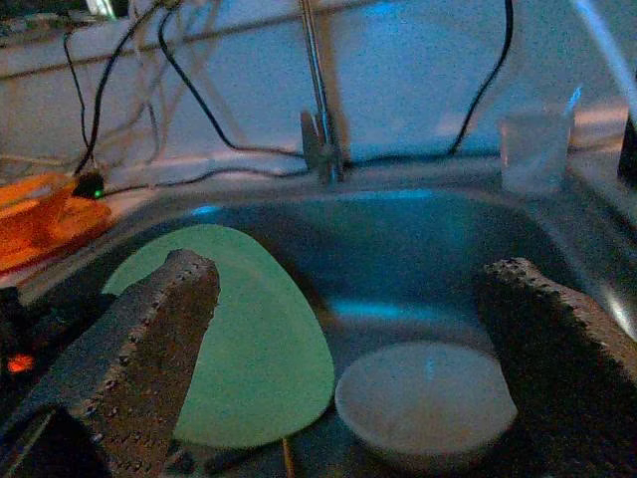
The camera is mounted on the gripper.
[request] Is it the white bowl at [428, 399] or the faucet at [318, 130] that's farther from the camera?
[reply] The faucet.
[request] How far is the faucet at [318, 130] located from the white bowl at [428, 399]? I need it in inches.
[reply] 12.0 inches.
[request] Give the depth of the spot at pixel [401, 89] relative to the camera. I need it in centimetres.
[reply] 47.3 centimetres.
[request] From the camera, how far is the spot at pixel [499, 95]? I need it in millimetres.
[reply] 445 millimetres.
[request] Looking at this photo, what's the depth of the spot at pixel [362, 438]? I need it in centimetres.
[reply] 33.1 centimetres.
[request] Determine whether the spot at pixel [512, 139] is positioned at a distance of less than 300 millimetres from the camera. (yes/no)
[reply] No.
